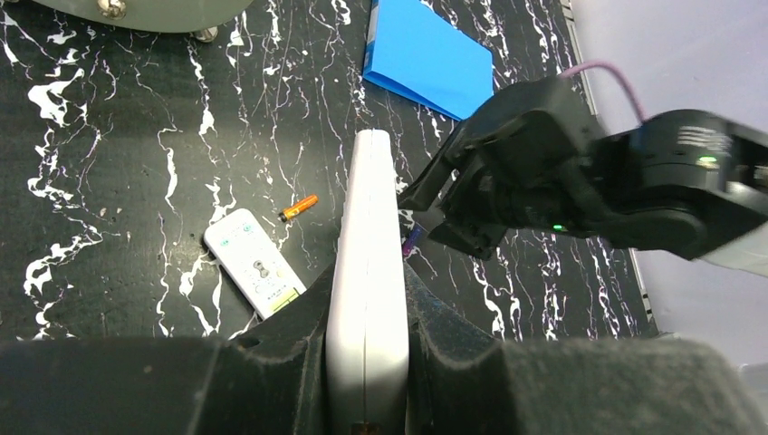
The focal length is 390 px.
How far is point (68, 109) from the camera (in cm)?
33.8
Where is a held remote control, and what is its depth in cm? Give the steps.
Location: (256, 264)
Endpoints: (231, 278), (275, 246)
Size in pixels = sqrt((275 - 231)^2 + (278 - 246)^2) = 54 px
Physical size: about 4.9 cm
Depth = focal length * physical size / size in pixels = 390 * 4.9 / 54 = 35.4 cm
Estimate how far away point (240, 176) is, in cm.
40.0
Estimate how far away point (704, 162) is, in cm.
21.6
